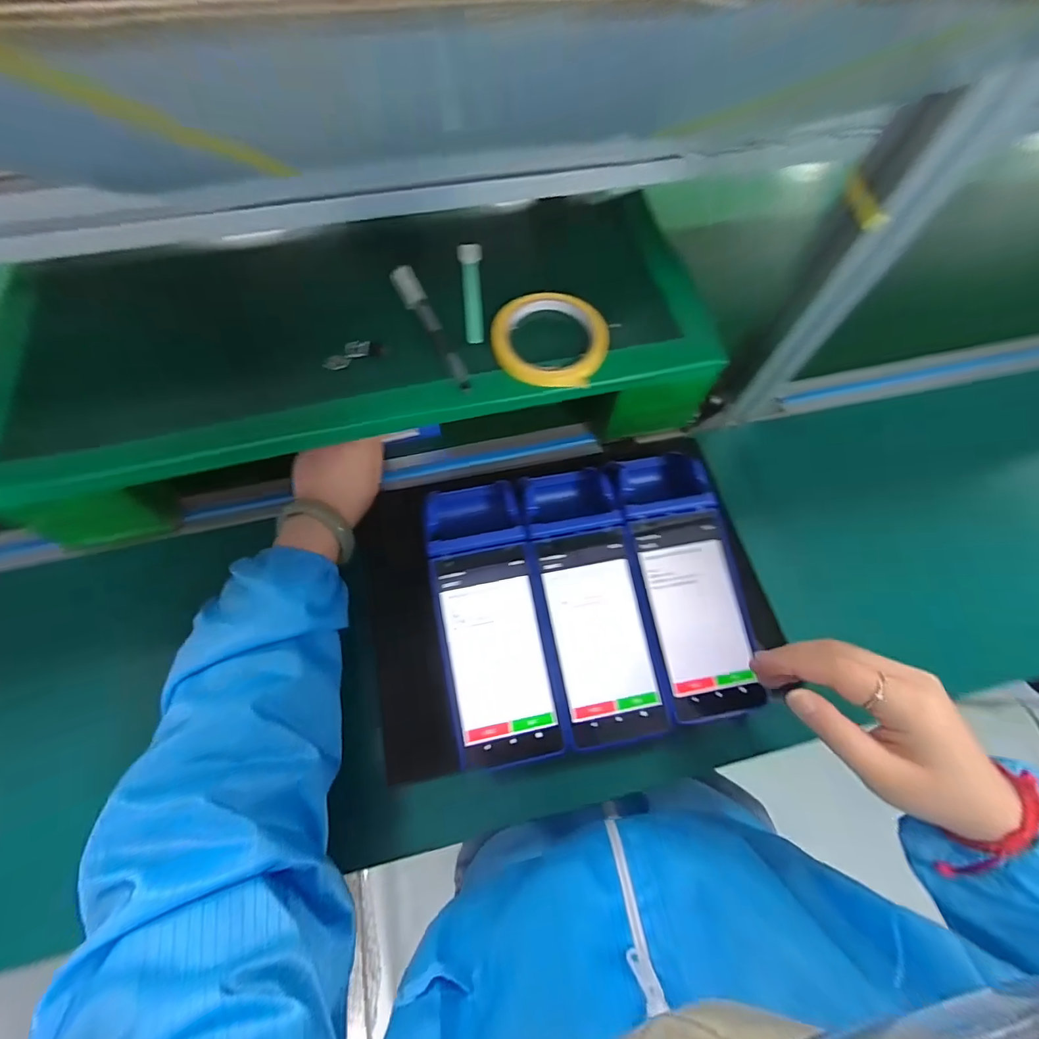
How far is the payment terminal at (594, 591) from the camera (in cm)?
35.9
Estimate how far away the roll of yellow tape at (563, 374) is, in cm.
37.5
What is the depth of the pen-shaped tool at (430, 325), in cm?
38.3
